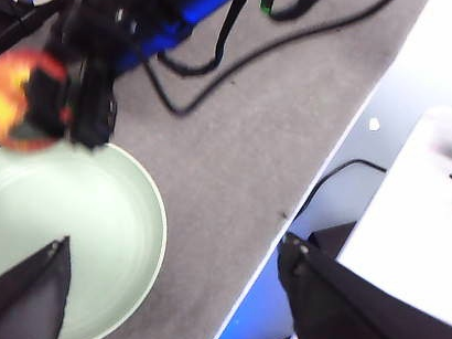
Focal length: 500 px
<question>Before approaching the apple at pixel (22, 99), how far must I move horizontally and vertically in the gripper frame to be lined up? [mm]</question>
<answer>111 mm to the left, 21 mm down</answer>
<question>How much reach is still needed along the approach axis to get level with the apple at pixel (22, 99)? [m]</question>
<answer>0.23 m</answer>
